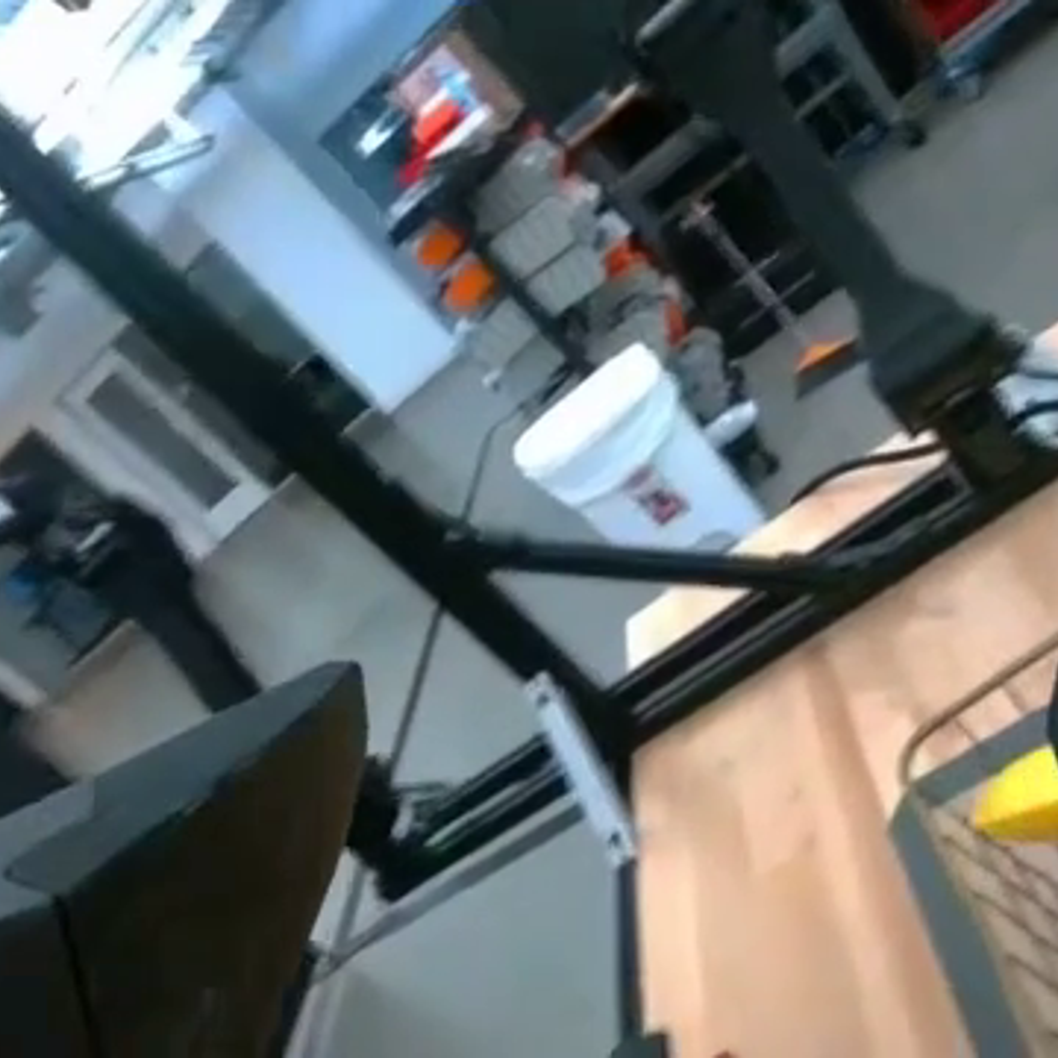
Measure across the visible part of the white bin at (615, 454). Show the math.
True size ≈ 35.5 cm
Opposite edges: (590, 519), (697, 431)
Apparent size = √((697 − 590)² + (519 − 431)²) = 139 px
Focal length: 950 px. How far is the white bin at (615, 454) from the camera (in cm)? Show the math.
Depth = focal length × true size ÷ apparent size = 950 × 35.5 ÷ 139 = 242.6 cm
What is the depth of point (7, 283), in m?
4.62
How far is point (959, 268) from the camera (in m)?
2.89
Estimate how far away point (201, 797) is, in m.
0.07
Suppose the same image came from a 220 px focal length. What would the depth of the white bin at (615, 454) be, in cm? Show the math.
Depth = focal length × true size ÷ apparent size = 220 × 35.5 ÷ 139 = 56.2 cm
